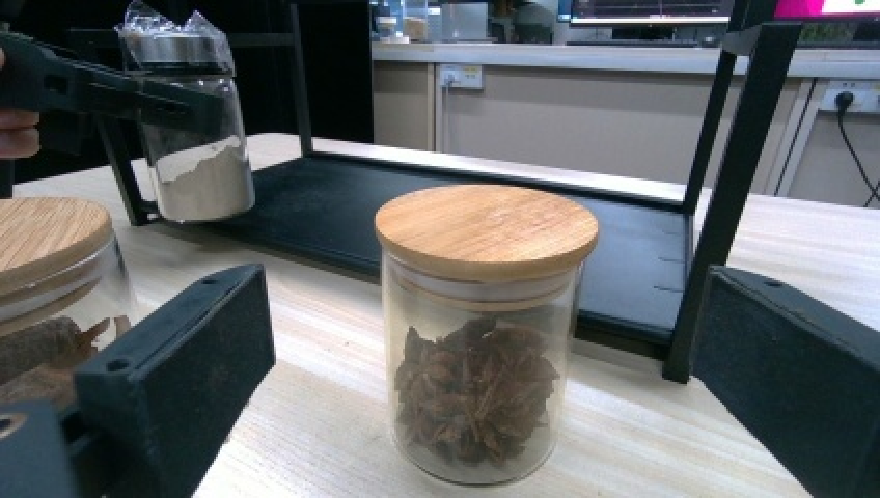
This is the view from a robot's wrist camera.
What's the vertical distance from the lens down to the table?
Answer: 134 millimeters
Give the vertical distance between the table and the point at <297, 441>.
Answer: 0 millimeters
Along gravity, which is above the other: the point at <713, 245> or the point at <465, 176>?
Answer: the point at <713, 245>
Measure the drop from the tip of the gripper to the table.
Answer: 81 millimeters
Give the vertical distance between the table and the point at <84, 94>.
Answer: 111 millimeters
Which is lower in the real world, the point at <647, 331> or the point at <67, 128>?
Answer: the point at <647, 331>
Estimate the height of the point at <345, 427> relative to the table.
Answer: 0 millimeters
